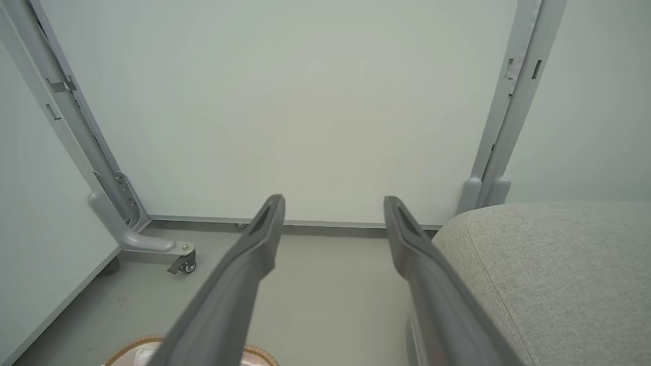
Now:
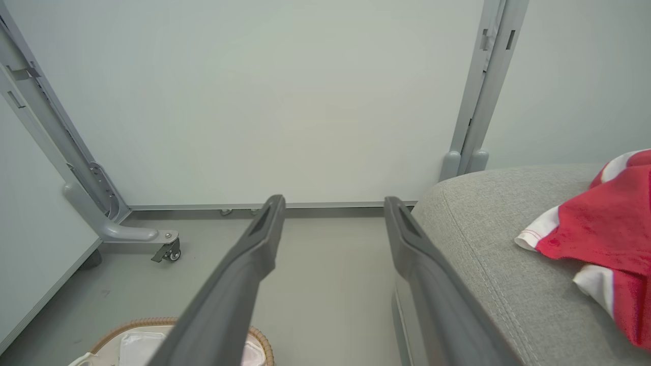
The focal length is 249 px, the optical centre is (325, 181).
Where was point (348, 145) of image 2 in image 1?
[366, 166]
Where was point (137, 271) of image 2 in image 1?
[152, 281]
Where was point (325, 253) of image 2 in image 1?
[339, 274]
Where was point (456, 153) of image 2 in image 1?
[478, 180]
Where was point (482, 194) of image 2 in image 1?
[508, 231]
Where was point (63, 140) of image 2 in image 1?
[92, 150]
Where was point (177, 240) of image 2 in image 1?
[193, 252]
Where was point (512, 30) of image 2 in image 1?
[539, 60]
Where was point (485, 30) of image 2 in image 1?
[511, 59]
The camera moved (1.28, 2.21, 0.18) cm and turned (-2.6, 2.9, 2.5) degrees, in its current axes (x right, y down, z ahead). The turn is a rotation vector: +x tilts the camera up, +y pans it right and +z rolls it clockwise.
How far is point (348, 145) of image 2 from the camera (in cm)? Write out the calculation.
Match in image 1: (366, 166)
Lens distortion: small
With the camera's turn undone = (366, 166) rotated by (2.6, -2.9, -2.5) degrees = (352, 153)
Disparity in y = 153 - 145 = 8 px, too small to triangulate
Depth: about 62.5 cm
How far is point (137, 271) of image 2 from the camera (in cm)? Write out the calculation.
Match in image 1: (152, 281)
Lens distortion: small
With the camera's turn undone = (152, 281) rotated by (2.6, -2.9, -2.5) degrees = (140, 279)
Disparity in y = 279 - 271 = 8 px, too small to triangulate
Depth: about 66.2 cm
